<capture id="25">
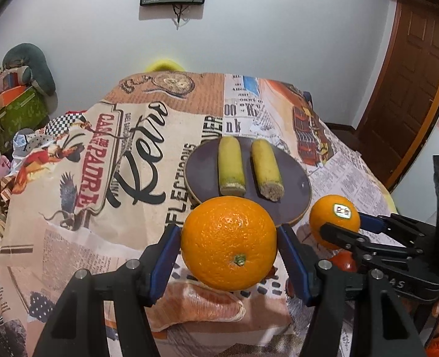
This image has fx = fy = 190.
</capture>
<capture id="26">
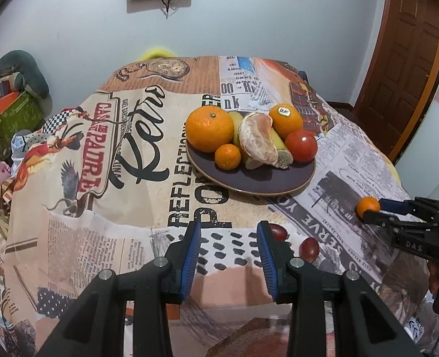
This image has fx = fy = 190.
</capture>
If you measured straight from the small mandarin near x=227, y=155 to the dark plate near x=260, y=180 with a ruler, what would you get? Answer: My estimate is 0.055 m.
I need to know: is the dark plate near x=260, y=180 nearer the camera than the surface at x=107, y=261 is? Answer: No
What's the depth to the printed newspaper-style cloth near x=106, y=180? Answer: Close to 0.227 m.
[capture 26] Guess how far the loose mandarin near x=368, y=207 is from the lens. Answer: Around 0.195 m.
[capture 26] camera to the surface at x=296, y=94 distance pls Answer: 0.445 m, roughly.
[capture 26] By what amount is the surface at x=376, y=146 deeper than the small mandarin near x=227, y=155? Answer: Roughly 1.299 m farther from the camera.
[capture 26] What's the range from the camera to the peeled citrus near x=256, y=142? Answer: Roughly 0.214 m.
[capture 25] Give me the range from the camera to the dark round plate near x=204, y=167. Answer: Roughly 0.282 m.
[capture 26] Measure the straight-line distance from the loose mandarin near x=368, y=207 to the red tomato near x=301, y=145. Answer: It's about 0.129 m.
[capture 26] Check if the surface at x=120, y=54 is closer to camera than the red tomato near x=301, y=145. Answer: No
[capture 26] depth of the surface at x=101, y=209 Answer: Maybe 0.188 m.
